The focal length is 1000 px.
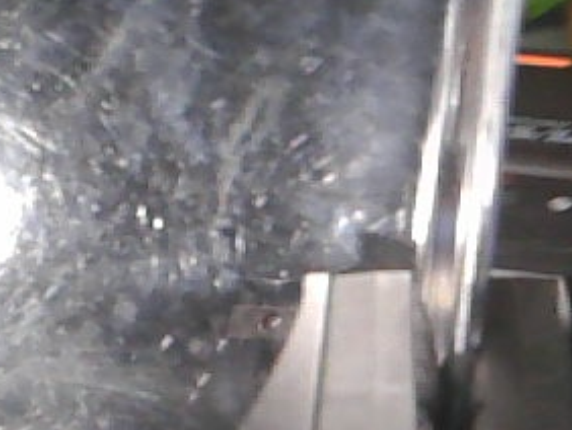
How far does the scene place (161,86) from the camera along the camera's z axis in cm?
15.1

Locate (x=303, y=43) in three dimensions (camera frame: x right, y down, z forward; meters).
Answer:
(0.002, -0.025, 0.147)

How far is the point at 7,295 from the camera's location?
0.157m

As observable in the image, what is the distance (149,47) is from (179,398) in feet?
0.168

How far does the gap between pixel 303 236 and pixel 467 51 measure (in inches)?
1.49

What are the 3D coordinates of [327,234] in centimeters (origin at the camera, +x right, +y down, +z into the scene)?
(0.6, 0.3, 14.8)

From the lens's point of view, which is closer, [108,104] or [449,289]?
[449,289]

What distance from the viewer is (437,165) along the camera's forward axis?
145 millimetres

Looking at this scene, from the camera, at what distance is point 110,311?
0.154m

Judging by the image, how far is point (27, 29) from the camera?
0.508 feet

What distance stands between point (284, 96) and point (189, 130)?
15 mm

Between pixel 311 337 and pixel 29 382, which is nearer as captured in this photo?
pixel 311 337

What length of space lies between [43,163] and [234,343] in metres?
0.039

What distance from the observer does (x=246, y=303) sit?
15.1cm

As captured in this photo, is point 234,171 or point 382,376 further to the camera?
point 234,171

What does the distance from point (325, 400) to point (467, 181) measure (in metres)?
0.033

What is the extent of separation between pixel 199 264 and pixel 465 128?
0.156ft

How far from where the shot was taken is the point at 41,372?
6.19 inches

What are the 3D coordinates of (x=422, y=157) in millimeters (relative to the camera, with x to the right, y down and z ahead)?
(20, -8, 146)

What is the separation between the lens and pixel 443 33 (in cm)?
14.4

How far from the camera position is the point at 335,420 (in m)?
0.095
